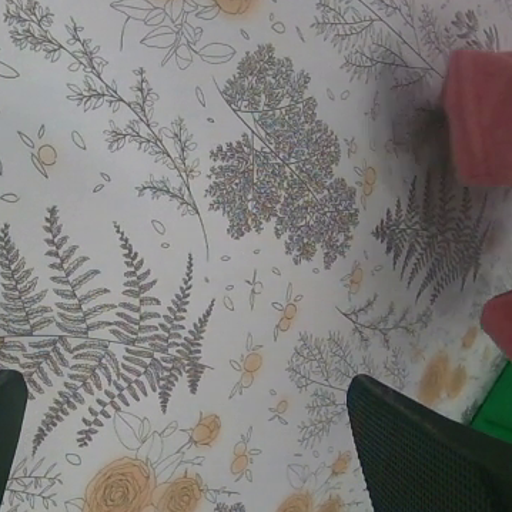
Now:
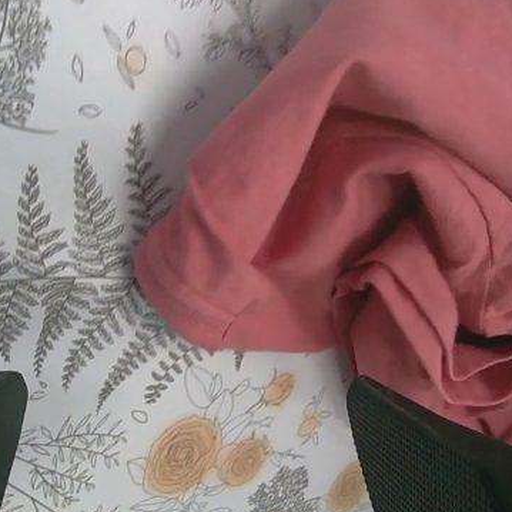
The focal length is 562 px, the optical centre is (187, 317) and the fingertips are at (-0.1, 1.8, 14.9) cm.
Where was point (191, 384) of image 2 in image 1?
[120, 428]
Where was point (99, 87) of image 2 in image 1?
[16, 178]
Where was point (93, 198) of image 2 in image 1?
[17, 269]
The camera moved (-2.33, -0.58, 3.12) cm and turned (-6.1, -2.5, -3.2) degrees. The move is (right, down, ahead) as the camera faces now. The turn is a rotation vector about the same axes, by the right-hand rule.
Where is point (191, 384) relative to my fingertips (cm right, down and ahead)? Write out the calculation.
Same point in image 1: (120, 428)
Lens distortion: small
Without the rotation = (120, 428) rotated by (6.1, 2.5, 3.2) degrees = (141, 363)
Shift in x = 141 − 191 = -50 px
Pixels from centre = 141 − 187 = -46 px
Depth = (focal length × move right − pixels from centre × move ahead) / shift = (562 × (-2.33) − (-46) × 3.12) / (-50) = (-1309.46 − (-143.52)) / (-50) = -1165.94 / (-50) = 23.3 cm
Right of the camera = (x − centre x) × depth / focal length = (191 − 187) × 23.3 / 562 = 0.2 cm
Down from the camera = (y − centre y) × depth / focal length = (384 − 317) × 23.3 / 562 = 2.8 cm
From the fingertips = (right, down, depth) − fingertips = (0.2, 2.8, 23.3) − (-0.1, 1.8, 14.9) = (0.3, 1.0, 8.4) cm
Between the fingers? no
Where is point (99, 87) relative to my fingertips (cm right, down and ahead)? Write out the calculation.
Same point in image 1: (16, 178)
Lens distortion: small
Without the rotation = (16, 178) rotated by (6.1, 2.5, 3.2) degrees = (47, 106)
Shift in x = 47 − 99 = -52 px
Pixels from centre = 47 − 187 = -140 px
Depth = (focal length × move right − pixels from centre × move ahead) / shift = (562 × (-2.33) − (-140) × 3.12) / (-52) = (-1309.46 − (-436.8)) / (-52) = -872.66 / (-52) = 16.8 cm
Right of the camera = (x − centre x) × depth / focal length = (99 − 187) × 16.8 / 562 = -2.6 cm
Down from the camera = (y − centre y) × depth / focal length = (87 − 317) × 16.8 / 562 = -6.9 cm
From the fingertips = (right, down, depth) − fingertips = (-2.6, -6.9, 16.8) − (-0.1, 1.8, 14.9) = (-2.5, -8.7, 1.9) cm
Between the fingers? no
